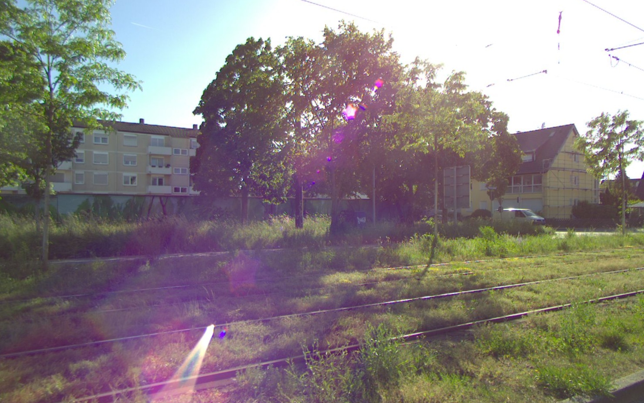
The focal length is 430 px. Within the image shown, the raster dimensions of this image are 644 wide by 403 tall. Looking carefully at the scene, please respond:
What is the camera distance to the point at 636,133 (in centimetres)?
2183

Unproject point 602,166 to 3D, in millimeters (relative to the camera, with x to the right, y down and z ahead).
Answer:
(13987, -1682, 22409)

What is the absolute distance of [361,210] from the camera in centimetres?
3659

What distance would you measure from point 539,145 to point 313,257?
168ft

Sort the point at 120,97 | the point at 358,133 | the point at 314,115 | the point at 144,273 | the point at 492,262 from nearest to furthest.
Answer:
1. the point at 120,97
2. the point at 144,273
3. the point at 492,262
4. the point at 314,115
5. the point at 358,133

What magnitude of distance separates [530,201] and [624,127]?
3433 centimetres

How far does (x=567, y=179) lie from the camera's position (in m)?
54.3

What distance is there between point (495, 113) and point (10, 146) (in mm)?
37114

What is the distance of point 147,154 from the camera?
63819mm

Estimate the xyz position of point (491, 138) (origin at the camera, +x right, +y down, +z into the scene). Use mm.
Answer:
(14900, -5373, 38866)

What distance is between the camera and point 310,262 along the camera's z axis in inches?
434

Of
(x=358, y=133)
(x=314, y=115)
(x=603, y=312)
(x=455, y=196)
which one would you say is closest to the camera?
(x=603, y=312)

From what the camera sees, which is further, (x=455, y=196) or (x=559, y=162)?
(x=559, y=162)

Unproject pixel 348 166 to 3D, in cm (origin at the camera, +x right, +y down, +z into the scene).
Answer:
(135, -171, 2202)

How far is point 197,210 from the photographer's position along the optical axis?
28.7m

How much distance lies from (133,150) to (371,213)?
46.0 metres

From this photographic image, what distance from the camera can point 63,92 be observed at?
7.83 m

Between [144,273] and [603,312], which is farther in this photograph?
[144,273]

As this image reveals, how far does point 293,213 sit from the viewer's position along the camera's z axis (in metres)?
32.9

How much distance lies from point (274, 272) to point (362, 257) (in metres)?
3.10

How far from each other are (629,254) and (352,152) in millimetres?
11771

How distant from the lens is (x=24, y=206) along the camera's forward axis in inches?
914

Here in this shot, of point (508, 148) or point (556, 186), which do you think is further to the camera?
point (556, 186)
